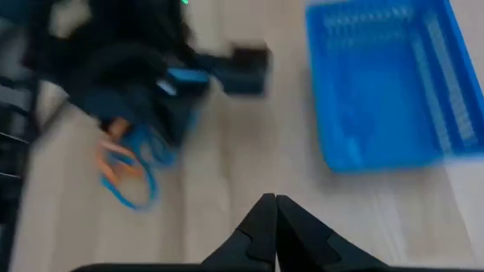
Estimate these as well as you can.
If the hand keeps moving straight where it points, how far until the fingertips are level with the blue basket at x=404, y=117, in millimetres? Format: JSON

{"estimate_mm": 159}

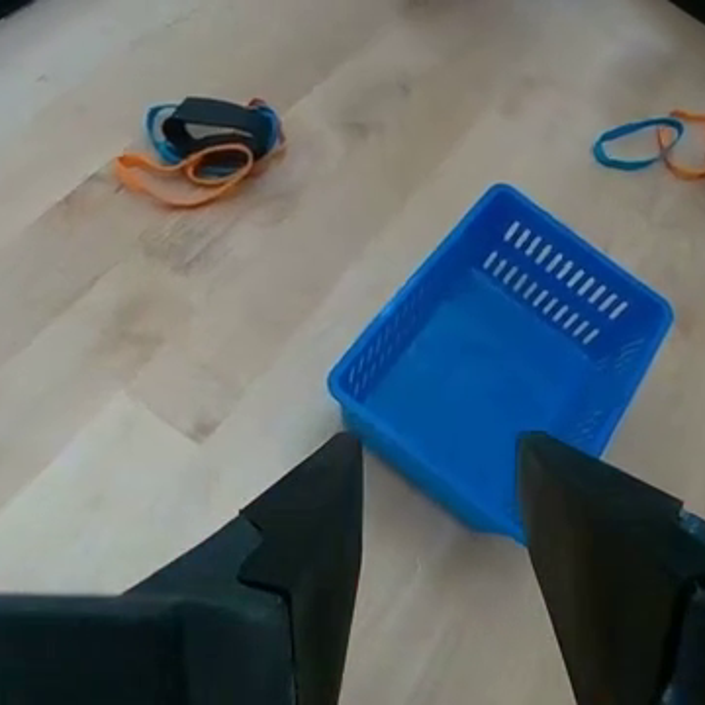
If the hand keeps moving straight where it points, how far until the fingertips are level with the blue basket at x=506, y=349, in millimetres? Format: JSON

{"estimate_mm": 237}

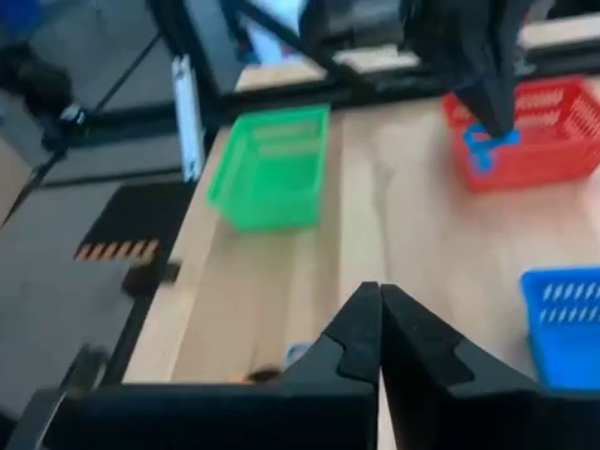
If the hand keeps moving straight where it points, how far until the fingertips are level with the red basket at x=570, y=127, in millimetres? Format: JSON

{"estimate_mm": 364}

